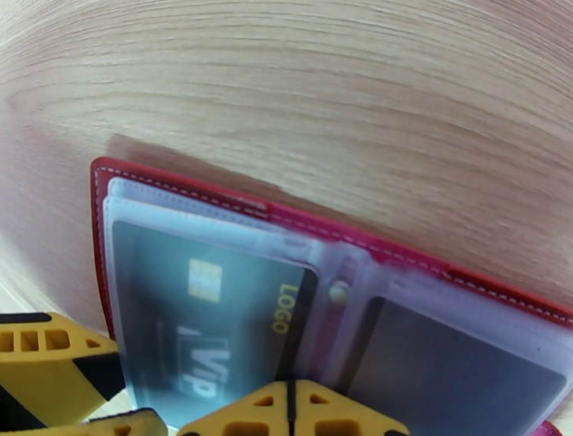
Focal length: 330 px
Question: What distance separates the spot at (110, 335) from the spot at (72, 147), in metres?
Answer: ~0.079 metres

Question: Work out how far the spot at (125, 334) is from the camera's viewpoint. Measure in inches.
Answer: ~3.6 inches

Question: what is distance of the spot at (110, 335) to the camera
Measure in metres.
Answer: ~0.119 metres

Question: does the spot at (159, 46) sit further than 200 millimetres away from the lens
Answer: no

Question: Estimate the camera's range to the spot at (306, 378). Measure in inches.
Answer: ~3.2 inches

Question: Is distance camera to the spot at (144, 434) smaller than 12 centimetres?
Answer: yes

